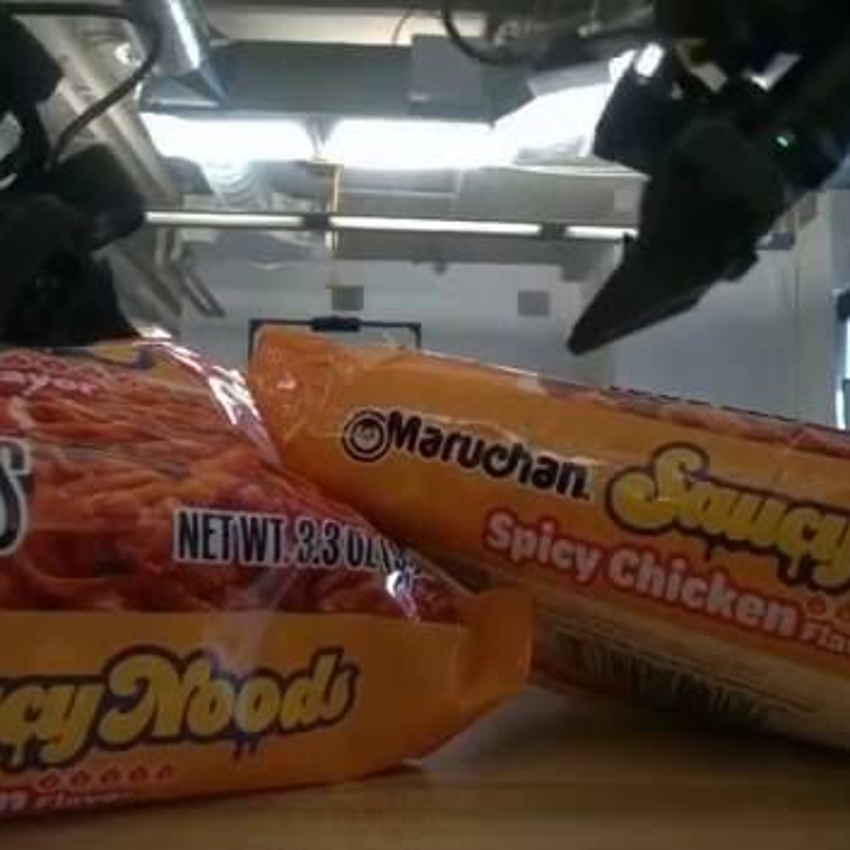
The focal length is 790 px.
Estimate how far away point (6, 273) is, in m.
0.298
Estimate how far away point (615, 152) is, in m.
0.438
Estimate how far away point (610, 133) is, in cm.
41.8
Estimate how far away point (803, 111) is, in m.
0.384
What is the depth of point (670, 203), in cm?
36.7
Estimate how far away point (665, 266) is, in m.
0.388
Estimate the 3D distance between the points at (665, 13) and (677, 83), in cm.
7.0
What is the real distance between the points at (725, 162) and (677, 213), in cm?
4.1
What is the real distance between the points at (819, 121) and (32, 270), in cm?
36.6
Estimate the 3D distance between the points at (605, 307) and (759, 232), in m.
0.085
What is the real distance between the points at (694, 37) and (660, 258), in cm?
13.1
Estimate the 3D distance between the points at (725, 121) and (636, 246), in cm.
7.3
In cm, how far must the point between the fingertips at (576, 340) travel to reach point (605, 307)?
3.3
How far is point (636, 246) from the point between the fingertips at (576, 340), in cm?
6.1
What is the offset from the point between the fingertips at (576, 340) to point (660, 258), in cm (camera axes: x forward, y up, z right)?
-3.7, 3.6, 3.3
